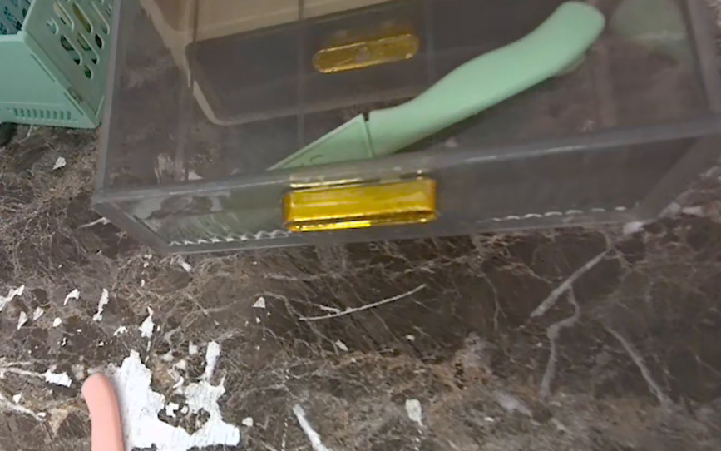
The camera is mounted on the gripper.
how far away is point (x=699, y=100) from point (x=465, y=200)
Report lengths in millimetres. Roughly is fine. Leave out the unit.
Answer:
61
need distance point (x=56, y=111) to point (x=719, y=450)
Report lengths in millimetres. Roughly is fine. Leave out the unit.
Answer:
400
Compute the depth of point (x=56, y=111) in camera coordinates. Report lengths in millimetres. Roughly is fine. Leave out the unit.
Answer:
365
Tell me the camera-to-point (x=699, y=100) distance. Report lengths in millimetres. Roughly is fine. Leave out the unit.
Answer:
180
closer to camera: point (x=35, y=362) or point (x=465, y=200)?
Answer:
point (x=465, y=200)
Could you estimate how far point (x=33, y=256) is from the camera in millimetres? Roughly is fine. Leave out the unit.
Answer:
345
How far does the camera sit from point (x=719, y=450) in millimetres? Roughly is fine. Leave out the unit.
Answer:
276
